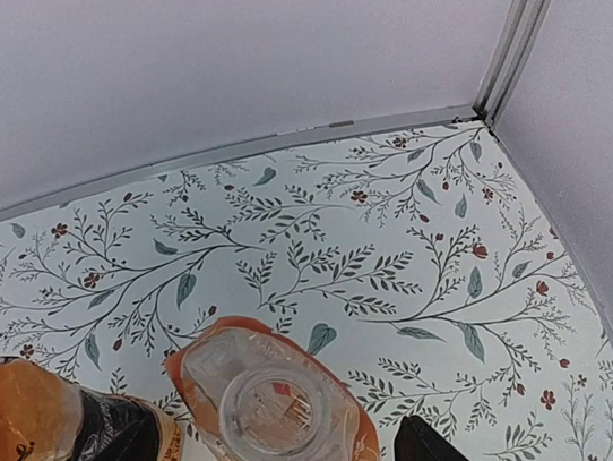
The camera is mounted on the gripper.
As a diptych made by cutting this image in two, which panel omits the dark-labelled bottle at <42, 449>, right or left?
right
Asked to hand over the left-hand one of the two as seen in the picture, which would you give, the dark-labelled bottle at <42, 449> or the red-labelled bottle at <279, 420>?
the dark-labelled bottle
